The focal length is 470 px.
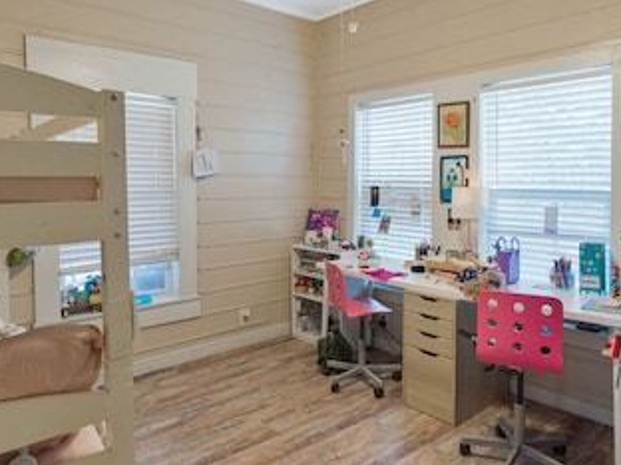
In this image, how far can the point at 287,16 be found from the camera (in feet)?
12.9

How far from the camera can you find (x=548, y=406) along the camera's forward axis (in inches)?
116

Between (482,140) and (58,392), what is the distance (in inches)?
106

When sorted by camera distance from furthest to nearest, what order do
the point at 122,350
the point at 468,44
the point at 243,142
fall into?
the point at 243,142, the point at 468,44, the point at 122,350

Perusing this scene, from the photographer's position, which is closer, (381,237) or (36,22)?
(36,22)

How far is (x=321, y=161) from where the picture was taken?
14.0 ft

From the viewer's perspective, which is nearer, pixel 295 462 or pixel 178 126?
pixel 295 462

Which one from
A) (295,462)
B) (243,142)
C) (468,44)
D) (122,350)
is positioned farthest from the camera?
(243,142)

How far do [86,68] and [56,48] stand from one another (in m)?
0.19

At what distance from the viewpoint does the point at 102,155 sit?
48.0 inches

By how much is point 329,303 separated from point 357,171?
3.74 ft

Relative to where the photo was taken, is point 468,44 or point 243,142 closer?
point 468,44

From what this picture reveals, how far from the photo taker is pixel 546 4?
2.58 meters

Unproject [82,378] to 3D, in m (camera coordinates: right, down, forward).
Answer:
(-0.57, 0.36, 1.31)

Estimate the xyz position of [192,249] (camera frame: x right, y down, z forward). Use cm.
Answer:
(-87, 9, 364)

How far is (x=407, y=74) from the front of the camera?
343 cm

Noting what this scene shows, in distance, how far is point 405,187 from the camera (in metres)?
3.64

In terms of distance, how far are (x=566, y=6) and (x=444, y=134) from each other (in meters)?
1.09

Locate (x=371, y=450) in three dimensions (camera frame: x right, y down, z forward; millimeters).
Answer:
(324, 1070, 2544)

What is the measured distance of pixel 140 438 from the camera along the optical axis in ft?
8.89

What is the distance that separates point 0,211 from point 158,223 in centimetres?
240

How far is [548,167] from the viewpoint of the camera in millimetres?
2767

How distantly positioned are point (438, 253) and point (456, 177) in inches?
21.5
